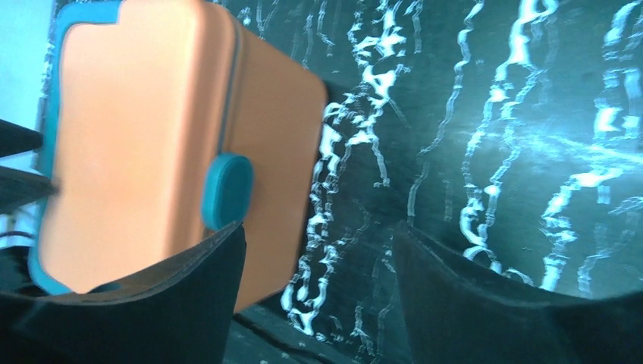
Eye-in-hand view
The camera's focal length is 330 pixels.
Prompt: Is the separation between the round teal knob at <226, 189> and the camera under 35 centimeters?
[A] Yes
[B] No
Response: A

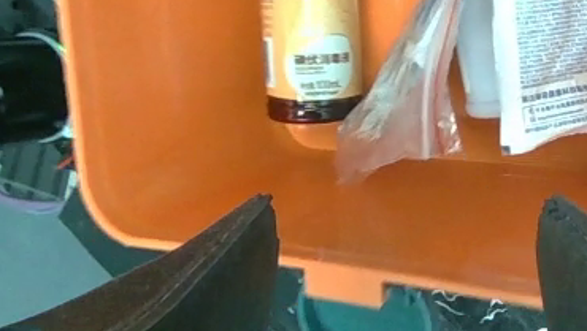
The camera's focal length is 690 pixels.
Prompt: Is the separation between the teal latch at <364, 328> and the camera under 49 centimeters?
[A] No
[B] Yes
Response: B

